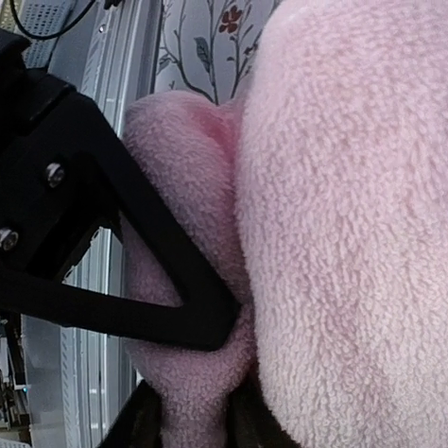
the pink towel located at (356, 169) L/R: Right.
